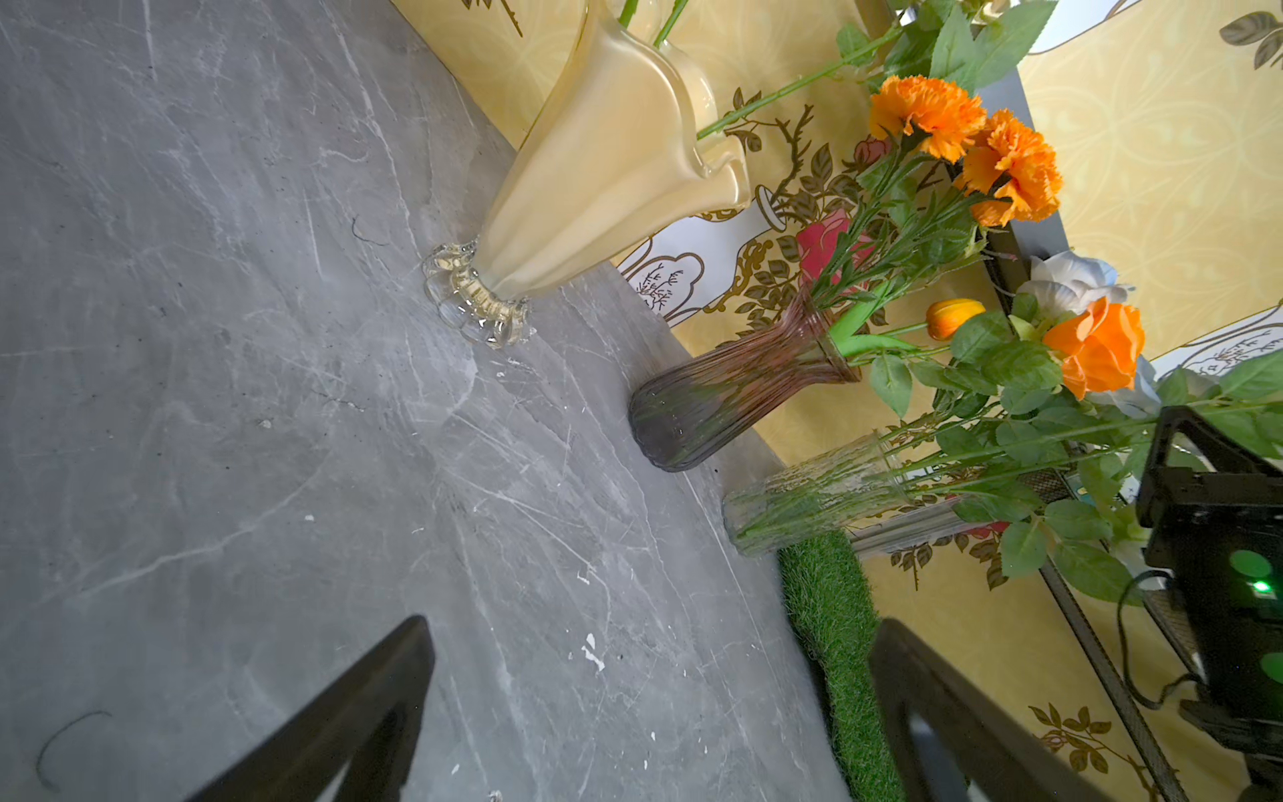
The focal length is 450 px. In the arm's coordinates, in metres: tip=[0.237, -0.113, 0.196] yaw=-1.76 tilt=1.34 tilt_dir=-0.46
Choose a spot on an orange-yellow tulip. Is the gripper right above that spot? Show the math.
Orange-yellow tulip: at (951, 313)
Going straight down, the gripper lands at: (303, 738)
Offset right in the picture ≈ 0.282 m
Offset up in the picture ≈ 0.283 m
Picture right, in the arm's axes = (cos(yaw), sin(yaw)) = (cos(-1.76), sin(-1.76)) = (-0.188, -0.982)
Picture up, in the arm's axes = (-sin(yaw), cos(yaw)) = (0.982, -0.188)
Move = offset right × picture right + offset up × picture up = 0.282 × (-0.188, -0.982) + 0.283 × (0.982, -0.188) = (0.225, -0.330) m
New position = tip + move = (0.237, -0.113) + (0.225, -0.330) = (0.462, -0.443) m
Length of the move = √(0.225² + (-0.330)²) = 0.399 m
Lined up (within 0.02 m)? 0.399 ≥ 0.02, so no
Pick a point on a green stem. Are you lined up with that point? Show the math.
Green stem: at (893, 35)
Going straight down, the gripper lands at: (303, 738)
Offset right in the picture ≈ 0.106 m
Offset up in the picture ≈ 0.388 m
Picture right, in the arm's axes = (cos(yaw), sin(yaw)) = (cos(-1.76), sin(-1.76)) = (-0.188, -0.982)
Picture up, in the arm's axes = (-sin(yaw), cos(yaw)) = (0.982, -0.188)
Move = offset right × picture right + offset up × picture up = 0.106 × (-0.188, -0.982) + 0.388 × (0.982, -0.188) = (0.361, -0.177) m
New position = tip + move = (0.237, -0.113) + (0.361, -0.177) = (0.598, -0.290) m
Length of the move = √(0.361² + (-0.177)²) = 0.402 m
Lined up (within 0.02 m)? 0.402 ≥ 0.02, so no
